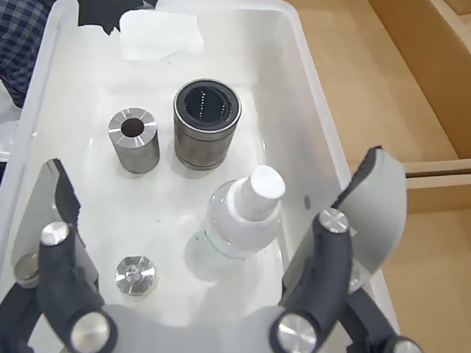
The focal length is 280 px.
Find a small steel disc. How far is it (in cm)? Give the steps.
Location: (134, 274)
Opposite edges: (115, 276), (156, 276)
Size in the image = 156 - 115 = 41 px
True size ≈ 2.6 cm
Depth = focal length × true size / size in the image = 280 × 2.6 / 41 = 17.8 cm
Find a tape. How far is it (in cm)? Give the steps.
Location: (111, 9)
Opposite edges: (79, 13), (152, 8)
Size in the image = √((152 - 79)² + (13 - 8)²) = 73 px
True size ≈ 6.0 cm
Depth = focal length × true size / size in the image = 280 × 6.0 / 73 = 23.0 cm
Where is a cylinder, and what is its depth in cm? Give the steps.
Location: (132, 141)
Opposite edges: (114, 149), (157, 132)
Size in the image = √((157 - 114)² + (149 - 132)²) = 46 px
True size ≈ 3.5 cm
Depth = focal length × true size / size in the image = 280 × 3.5 / 46 = 21.3 cm
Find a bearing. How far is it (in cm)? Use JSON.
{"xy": [206, 130], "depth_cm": 19.8}
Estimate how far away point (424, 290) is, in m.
0.220
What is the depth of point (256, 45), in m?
0.262
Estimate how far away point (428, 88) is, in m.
0.315
